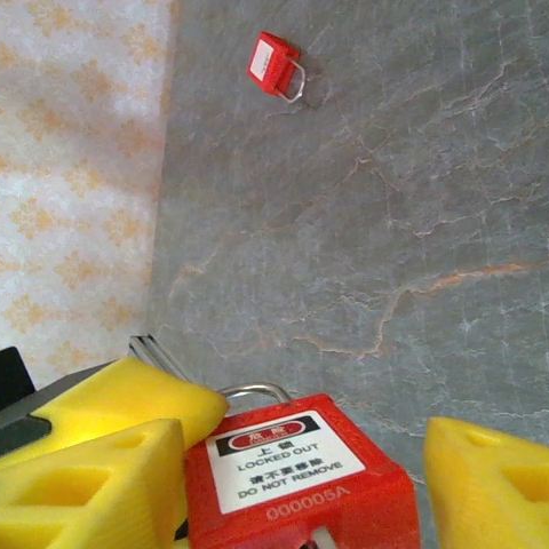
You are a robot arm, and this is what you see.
[request] Quick one: fingertip distance to the red padlock at (x=299, y=486) (centimetres)?
[reply] 1.2
